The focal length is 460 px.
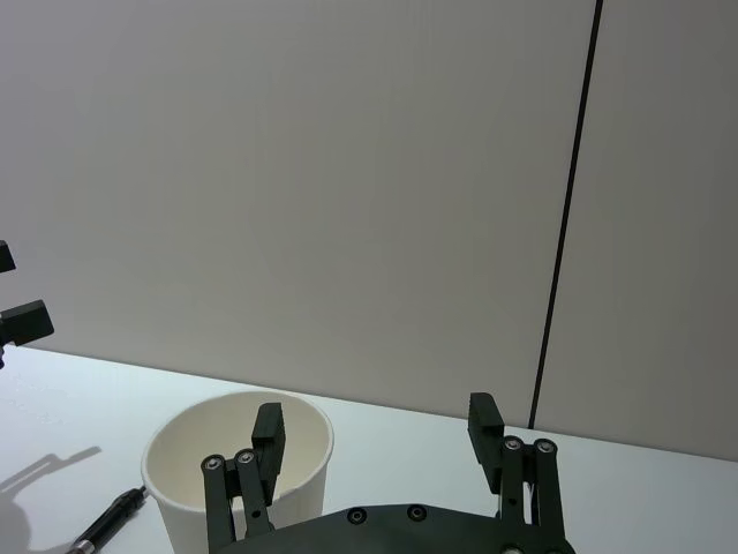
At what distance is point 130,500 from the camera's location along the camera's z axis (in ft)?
1.03

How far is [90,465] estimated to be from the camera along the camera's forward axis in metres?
0.36

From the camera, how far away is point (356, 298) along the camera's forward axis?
408 millimetres

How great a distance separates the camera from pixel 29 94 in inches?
16.27

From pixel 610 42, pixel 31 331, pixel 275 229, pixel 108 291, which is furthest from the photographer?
pixel 108 291

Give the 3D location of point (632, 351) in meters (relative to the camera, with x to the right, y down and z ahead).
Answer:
(0.212, 0.059, 0.359)

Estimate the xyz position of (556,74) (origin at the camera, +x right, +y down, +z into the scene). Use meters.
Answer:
(0.128, -0.136, 0.302)

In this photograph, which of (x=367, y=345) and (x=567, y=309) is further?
(x=367, y=345)

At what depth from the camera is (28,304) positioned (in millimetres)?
234

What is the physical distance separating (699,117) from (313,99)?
265mm

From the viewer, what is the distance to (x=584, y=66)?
0.970 ft

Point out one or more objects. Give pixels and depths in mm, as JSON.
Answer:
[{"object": "cup", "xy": [186, 508], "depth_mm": 178}, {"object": "pen", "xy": [110, 522], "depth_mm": 298}]

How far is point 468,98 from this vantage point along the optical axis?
1.060 ft

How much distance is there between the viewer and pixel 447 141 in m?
0.34

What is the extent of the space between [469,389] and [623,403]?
0.413ft

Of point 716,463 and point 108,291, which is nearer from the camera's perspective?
point 716,463

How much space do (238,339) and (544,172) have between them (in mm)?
321

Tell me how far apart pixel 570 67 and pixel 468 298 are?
18.3 cm
